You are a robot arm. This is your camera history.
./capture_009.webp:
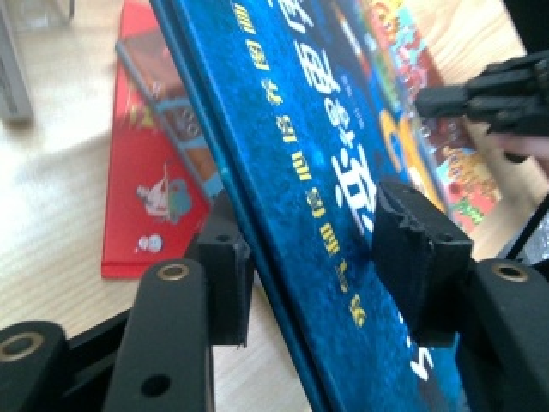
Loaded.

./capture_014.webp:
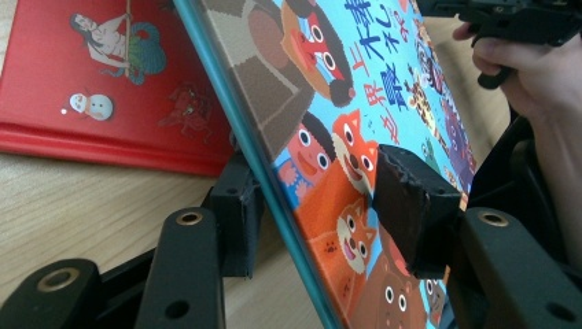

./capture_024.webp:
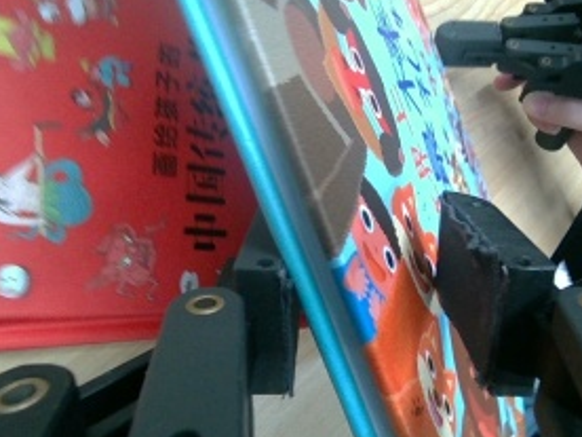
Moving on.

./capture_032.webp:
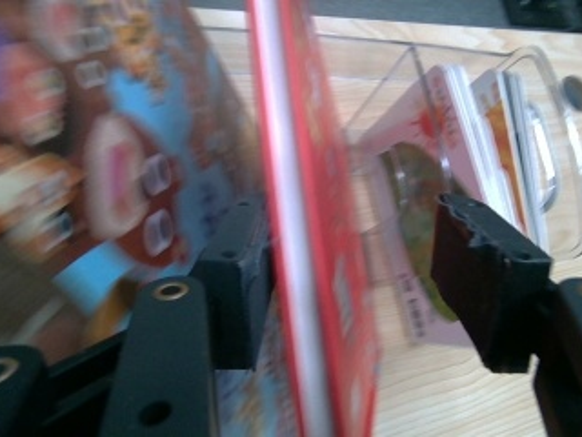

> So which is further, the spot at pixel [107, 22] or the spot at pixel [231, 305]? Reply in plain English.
The spot at pixel [107, 22] lies farther out.
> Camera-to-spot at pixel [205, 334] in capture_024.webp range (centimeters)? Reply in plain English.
Roughly 6.7 cm.
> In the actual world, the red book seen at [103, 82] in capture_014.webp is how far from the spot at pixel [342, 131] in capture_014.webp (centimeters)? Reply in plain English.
I get 9.2 cm.
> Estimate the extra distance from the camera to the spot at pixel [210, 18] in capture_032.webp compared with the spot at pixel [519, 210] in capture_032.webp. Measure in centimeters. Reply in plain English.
Depth difference is 12.9 cm.
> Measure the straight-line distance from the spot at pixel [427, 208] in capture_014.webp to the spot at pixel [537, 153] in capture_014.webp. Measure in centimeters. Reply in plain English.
The distance is about 35.3 cm.
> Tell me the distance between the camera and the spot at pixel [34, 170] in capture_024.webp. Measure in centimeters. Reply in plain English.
15.4 cm from the camera.
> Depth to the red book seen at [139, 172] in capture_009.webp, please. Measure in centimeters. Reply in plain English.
The depth is 22.5 cm.
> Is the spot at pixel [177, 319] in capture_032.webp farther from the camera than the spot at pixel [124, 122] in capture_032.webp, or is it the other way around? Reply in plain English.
That would be the spot at pixel [124, 122] in capture_032.webp.
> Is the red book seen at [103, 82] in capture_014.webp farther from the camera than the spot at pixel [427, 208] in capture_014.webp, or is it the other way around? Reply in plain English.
That's the red book seen at [103, 82] in capture_014.webp.
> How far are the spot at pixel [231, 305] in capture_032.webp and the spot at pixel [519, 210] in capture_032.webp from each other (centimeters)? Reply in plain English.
Approximately 20.8 cm.
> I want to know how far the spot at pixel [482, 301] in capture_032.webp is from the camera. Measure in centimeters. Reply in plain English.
7.8 cm.
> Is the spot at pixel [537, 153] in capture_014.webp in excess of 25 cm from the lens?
Yes
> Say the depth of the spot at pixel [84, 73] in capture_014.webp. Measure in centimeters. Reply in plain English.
10.8 cm or so.
